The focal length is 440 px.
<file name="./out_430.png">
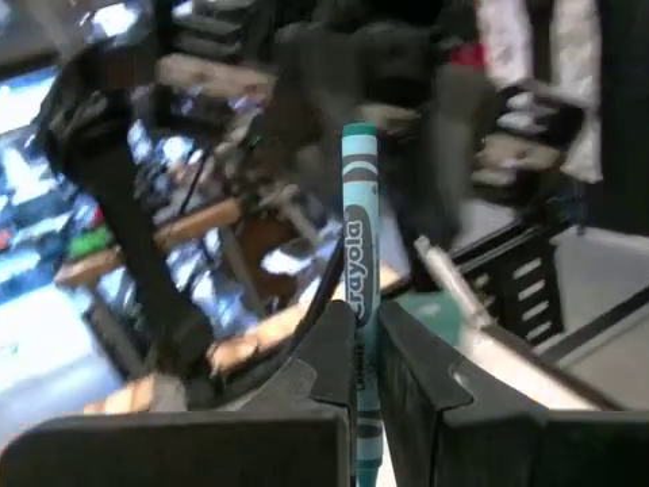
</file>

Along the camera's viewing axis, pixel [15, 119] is 345 centimeters out.
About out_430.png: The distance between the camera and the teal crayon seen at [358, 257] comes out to 10 centimeters.
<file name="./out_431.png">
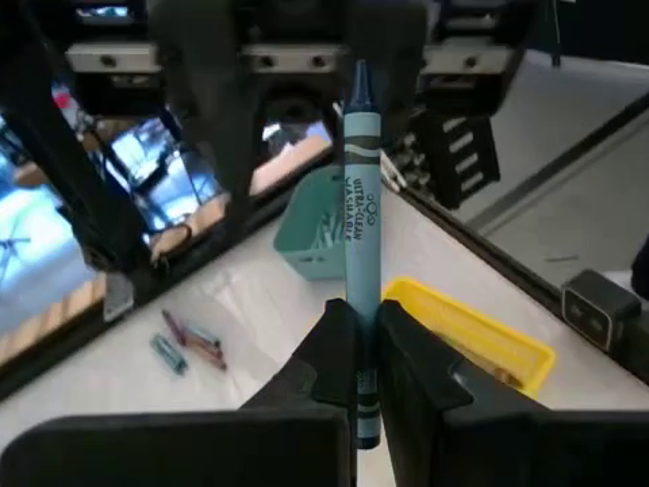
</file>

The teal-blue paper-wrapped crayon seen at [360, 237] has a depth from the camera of 9 centimeters.
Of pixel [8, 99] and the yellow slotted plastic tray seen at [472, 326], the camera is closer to the yellow slotted plastic tray seen at [472, 326].
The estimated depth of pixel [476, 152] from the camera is 73 centimeters.
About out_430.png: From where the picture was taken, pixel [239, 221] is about 206 centimeters away.
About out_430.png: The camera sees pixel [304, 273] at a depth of 223 centimeters.
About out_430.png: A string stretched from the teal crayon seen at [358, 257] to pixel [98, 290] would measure 180 centimeters.
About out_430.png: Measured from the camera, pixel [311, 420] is 4 centimeters away.
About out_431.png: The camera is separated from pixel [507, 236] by 153 centimeters.
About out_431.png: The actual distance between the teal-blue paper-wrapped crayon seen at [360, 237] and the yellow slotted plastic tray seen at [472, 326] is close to 29 centimeters.
